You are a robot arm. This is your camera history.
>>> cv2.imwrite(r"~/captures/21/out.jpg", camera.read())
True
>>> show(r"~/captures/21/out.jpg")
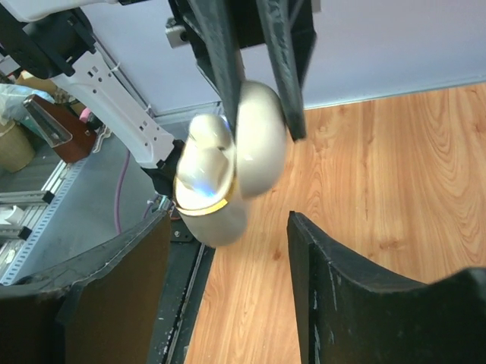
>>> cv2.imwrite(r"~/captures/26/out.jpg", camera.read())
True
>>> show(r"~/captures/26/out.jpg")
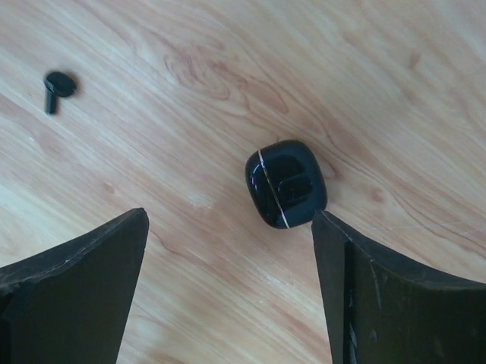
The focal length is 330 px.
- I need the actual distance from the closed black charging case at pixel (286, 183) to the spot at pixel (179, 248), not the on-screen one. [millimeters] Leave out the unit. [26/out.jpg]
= 97
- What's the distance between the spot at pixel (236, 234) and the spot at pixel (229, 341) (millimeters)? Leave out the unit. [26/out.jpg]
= 94
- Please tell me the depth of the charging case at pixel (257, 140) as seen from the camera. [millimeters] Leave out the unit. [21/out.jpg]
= 96
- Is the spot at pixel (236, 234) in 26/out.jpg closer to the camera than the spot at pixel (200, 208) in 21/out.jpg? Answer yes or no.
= no
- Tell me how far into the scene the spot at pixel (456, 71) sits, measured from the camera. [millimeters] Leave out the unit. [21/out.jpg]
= 656
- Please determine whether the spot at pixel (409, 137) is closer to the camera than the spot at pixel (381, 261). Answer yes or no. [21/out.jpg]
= no
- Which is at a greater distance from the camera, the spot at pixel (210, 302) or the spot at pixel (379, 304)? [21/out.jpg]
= spot at pixel (210, 302)
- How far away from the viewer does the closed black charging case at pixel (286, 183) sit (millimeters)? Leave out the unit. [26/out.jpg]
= 194
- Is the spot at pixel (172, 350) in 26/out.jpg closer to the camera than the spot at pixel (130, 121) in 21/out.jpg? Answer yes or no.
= yes
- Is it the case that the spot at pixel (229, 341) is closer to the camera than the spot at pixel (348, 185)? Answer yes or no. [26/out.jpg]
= no
